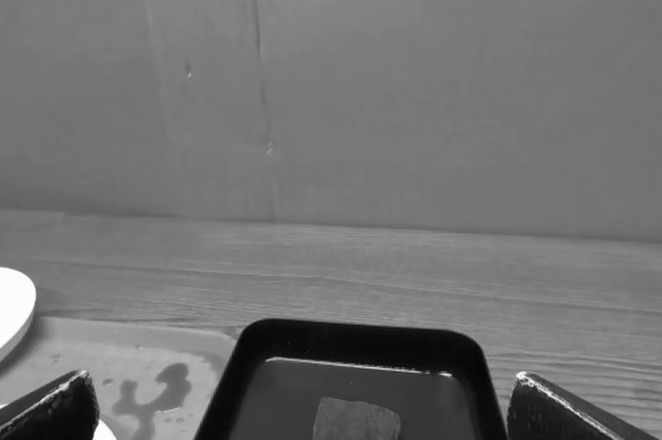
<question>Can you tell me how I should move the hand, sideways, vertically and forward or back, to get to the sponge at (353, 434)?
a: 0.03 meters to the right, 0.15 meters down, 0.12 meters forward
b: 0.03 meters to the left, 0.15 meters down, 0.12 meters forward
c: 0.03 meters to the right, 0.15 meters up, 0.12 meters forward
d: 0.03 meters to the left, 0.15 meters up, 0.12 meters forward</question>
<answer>a</answer>
